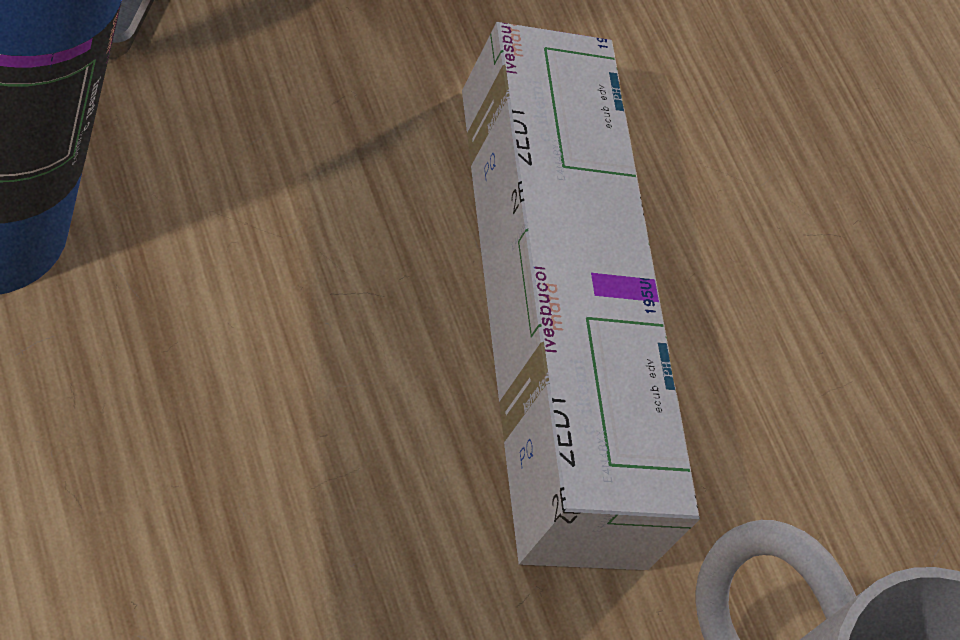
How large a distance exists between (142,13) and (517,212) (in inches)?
5.91

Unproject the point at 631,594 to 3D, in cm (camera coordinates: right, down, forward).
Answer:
(4.8, 8.8, 52.9)

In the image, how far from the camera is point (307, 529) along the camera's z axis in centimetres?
50.3

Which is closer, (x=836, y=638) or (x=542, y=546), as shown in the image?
(x=836, y=638)

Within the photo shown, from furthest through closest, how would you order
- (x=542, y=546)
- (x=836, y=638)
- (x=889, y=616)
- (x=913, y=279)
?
(x=913, y=279) → (x=542, y=546) → (x=889, y=616) → (x=836, y=638)

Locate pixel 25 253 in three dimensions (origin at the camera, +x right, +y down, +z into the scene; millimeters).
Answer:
(-137, -20, 498)

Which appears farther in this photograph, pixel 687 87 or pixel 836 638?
pixel 687 87

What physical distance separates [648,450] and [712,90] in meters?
0.208

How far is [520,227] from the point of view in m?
0.546

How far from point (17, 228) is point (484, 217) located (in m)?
0.168

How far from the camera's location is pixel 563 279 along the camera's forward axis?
0.535m

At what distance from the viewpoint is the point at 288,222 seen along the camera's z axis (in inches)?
22.11

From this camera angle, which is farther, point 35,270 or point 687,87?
point 687,87

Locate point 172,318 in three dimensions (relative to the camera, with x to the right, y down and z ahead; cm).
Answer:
(-9.8, 0.0, 52.7)

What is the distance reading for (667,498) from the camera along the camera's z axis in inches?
19.80

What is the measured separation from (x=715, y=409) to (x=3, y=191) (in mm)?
254

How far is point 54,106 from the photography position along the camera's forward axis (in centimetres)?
44.1

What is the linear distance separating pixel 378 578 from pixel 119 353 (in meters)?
0.107

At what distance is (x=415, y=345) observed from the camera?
552 millimetres

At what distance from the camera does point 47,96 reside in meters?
0.435

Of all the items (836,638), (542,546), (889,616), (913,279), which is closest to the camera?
(836,638)

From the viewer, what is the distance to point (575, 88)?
582 millimetres

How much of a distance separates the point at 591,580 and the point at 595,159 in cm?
14.4
